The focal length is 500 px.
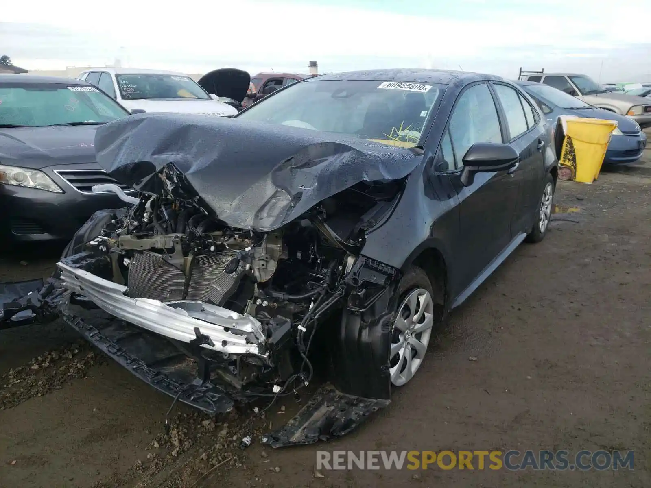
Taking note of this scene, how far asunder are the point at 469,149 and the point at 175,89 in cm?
727

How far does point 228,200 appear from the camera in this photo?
241 cm

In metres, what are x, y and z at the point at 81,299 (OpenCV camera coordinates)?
(-1.44, 0.33, 2.95)

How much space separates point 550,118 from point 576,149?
2.53 feet

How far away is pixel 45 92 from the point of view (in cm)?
568

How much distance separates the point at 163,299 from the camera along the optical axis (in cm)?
264

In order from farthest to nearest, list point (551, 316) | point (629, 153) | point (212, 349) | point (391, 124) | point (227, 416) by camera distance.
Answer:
point (629, 153) → point (551, 316) → point (391, 124) → point (227, 416) → point (212, 349)

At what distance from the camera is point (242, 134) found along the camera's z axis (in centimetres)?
266

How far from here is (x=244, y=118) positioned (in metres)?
3.90

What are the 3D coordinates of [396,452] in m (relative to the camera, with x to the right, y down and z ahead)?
(0.36, 1.04, 2.48)

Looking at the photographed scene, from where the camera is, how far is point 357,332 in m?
2.49

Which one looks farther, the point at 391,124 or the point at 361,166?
the point at 391,124

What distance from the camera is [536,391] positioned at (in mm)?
2990

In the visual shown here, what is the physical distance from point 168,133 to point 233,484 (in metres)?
1.85

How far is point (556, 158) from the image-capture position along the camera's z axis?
5.53m

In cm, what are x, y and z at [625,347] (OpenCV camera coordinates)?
(210, 73, 349)

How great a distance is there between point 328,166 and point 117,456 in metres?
1.72

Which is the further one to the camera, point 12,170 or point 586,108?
point 586,108

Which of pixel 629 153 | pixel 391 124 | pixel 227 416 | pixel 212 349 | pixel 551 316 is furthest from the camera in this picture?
pixel 629 153

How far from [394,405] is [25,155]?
12.4 ft

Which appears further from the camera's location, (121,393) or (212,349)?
(121,393)

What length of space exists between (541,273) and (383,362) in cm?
290

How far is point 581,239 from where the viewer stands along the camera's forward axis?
5879 millimetres
